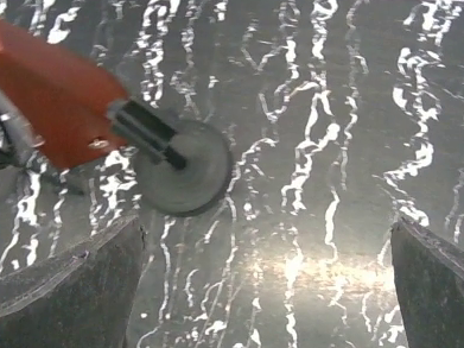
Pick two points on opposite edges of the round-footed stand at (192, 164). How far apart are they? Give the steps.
Real size ≈ 11.2 cm
Edge pixels: (149, 203), (223, 138)
Size in the image = √((223 - 149)² + (203 - 138)²) = 98 px
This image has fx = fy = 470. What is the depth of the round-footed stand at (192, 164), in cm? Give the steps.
Distance from the camera = focal length · real size / size in the image = 470 · 11.2 / 98 = 53.7 cm
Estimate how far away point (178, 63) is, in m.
0.587
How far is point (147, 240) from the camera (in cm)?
52.7
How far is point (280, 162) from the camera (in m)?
0.539
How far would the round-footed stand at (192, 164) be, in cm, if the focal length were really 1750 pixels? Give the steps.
Distance from the camera = focal length · real size / size in the image = 1750 · 11.2 / 98 = 200.0 cm
